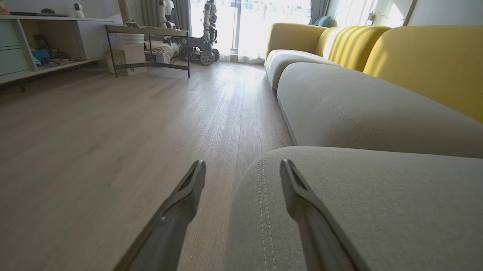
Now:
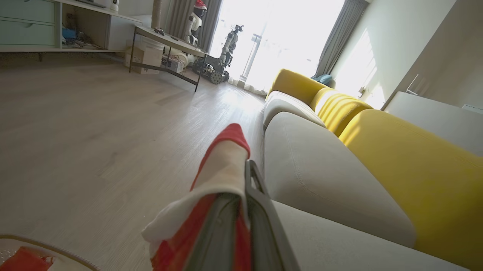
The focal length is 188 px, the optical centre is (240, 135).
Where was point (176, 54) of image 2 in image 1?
[158, 46]
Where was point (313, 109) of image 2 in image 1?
[321, 55]
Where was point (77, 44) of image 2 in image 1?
[53, 63]
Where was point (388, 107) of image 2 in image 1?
[411, 21]
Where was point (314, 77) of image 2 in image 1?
[310, 24]
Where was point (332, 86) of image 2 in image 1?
[333, 25]
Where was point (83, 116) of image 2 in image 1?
[78, 130]
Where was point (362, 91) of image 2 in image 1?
[372, 17]
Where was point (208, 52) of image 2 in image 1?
[190, 33]
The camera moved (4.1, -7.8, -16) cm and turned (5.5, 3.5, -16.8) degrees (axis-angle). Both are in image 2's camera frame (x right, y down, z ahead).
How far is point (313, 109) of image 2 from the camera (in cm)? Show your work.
In image 1: (321, 55)
Lens distortion: small
With the camera's turn undone = (321, 55) rotated by (-5.5, -3.5, 16.8) degrees = (322, 100)
Shift in x = 322 − 313 = 9 px, too small to triangulate
Depth by eye ≈ 251.4 cm
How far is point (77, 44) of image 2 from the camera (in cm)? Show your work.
In image 1: (53, 63)
Lens distortion: too large to triangulate
Depth by eye ≈ 159.4 cm
